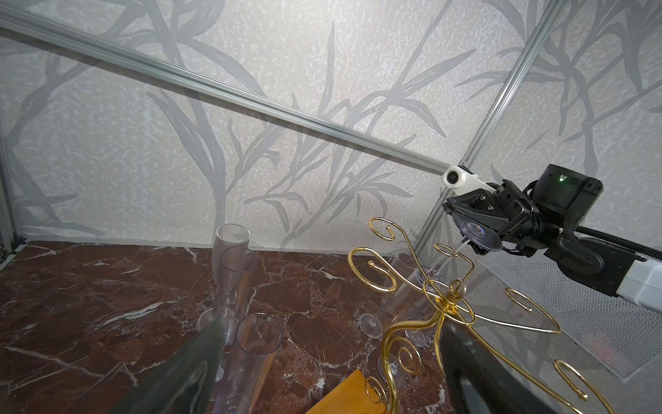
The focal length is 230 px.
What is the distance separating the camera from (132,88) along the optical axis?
1.507 ft

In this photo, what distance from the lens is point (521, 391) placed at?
0.06 m

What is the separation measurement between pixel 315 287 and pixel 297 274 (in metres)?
0.06

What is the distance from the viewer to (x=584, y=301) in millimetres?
568

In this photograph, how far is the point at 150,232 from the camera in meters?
0.60

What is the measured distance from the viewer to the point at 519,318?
2.312 feet

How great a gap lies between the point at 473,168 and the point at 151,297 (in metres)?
1.05

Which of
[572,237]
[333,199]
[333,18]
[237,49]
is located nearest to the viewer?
[572,237]

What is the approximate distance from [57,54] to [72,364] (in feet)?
1.57

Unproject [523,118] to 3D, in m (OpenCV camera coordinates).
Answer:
(0.638, -0.269, 0.761)

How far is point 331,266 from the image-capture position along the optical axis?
765 mm

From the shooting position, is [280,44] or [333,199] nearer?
[280,44]

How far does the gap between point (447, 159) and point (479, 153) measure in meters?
0.12

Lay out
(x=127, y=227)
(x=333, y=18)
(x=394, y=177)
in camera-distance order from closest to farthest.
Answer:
1. (x=333, y=18)
2. (x=127, y=227)
3. (x=394, y=177)

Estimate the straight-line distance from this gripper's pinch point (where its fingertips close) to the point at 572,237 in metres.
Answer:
0.41

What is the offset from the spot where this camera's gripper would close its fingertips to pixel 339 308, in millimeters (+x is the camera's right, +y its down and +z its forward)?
(25, 207, 529)

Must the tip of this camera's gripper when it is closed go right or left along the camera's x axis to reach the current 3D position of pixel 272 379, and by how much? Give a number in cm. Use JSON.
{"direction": "left", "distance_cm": 10.5}

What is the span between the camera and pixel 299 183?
0.70 metres

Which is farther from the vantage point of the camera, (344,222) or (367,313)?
(344,222)

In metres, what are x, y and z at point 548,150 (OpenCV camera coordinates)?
(0.656, -0.156, 0.694)

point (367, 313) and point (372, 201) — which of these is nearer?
point (367, 313)

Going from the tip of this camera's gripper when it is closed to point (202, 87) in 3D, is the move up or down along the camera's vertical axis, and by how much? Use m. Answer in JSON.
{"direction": "up", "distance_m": 0.284}

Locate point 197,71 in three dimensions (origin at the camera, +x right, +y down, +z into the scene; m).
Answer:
(-0.277, -0.263, 0.486)

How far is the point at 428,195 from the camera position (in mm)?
935

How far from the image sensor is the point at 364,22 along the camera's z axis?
1.829 feet

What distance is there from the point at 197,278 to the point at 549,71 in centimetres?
114.4

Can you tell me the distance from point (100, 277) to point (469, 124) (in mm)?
1110
